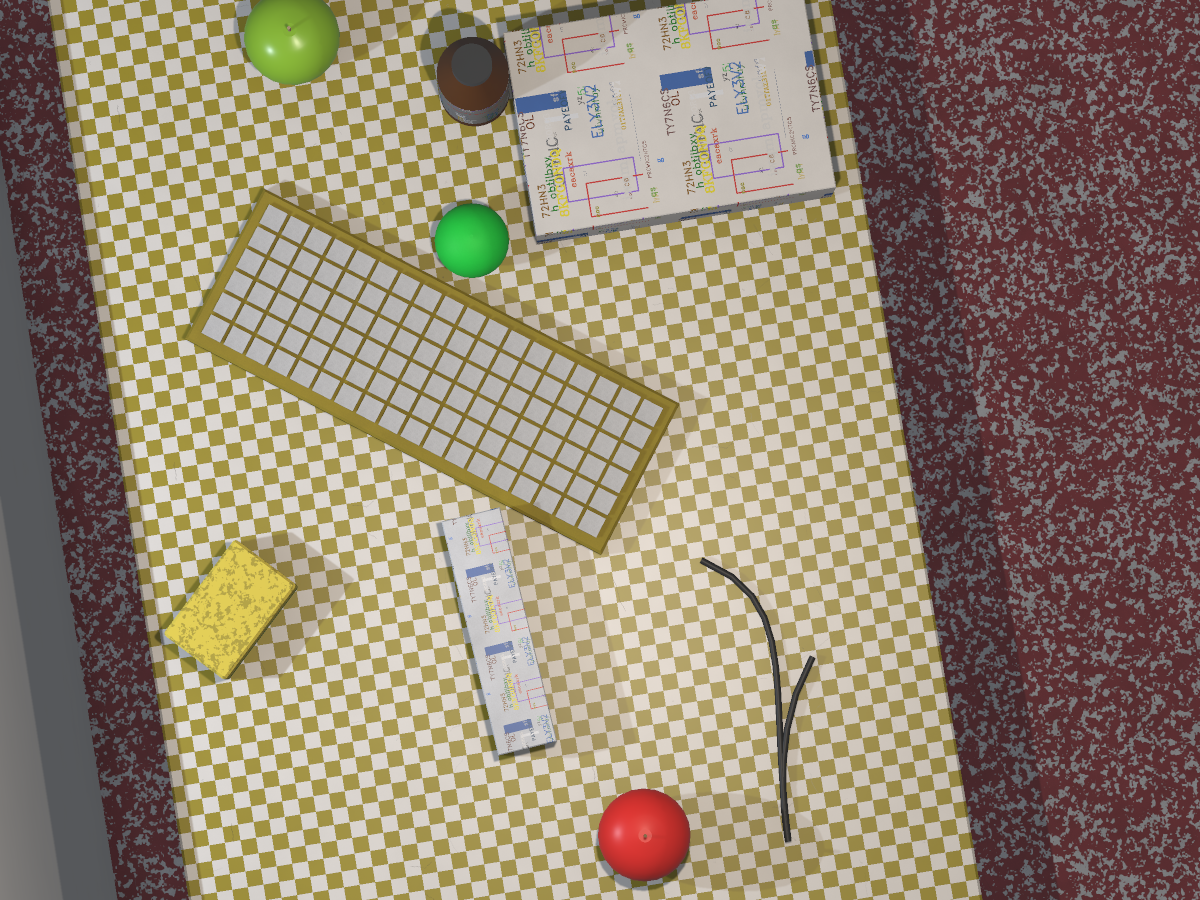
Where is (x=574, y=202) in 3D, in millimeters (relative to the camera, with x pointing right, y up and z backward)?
(-19, 187, -3457)

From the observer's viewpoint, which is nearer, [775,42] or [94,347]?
[775,42]

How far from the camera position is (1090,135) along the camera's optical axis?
4.43 metres

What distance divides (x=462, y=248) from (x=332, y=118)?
0.16 meters

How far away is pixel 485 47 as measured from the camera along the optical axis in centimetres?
341.0

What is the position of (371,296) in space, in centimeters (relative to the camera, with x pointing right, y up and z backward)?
(-17.4, 11.7, -349.6)

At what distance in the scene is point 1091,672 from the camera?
173.02 inches

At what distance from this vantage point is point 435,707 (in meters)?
3.49

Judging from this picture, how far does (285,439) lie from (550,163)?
0.29 m

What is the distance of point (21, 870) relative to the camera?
11.929 ft

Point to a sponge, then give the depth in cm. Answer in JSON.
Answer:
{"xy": [230, 610], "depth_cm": 346.2}

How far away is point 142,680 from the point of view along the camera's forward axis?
4384mm

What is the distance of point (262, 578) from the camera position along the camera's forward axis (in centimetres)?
346.4

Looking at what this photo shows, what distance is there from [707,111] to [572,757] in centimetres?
50.2

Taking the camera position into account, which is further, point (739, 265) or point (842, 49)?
point (842, 49)

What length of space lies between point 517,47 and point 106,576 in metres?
1.10

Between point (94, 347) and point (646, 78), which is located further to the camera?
point (94, 347)

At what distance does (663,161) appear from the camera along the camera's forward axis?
3.46 m

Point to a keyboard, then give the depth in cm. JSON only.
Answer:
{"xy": [432, 371], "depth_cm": 349.6}
